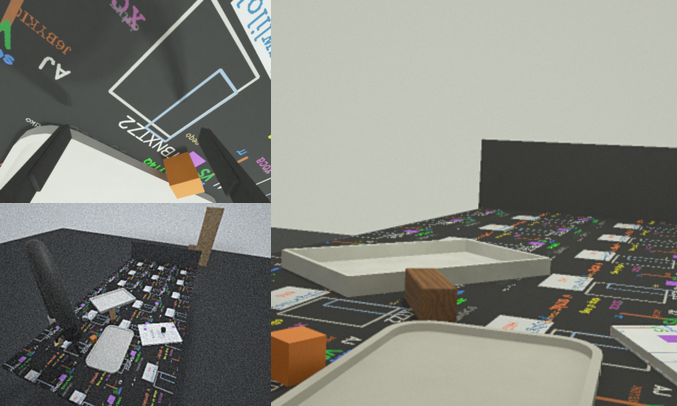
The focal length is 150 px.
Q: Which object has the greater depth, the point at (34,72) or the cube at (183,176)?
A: The cube at (183,176)
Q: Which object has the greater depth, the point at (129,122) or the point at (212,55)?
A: The point at (129,122)
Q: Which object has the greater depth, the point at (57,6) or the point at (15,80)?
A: The point at (15,80)
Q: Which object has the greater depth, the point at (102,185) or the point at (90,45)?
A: The point at (102,185)
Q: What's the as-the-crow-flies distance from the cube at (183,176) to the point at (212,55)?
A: 11.1 cm
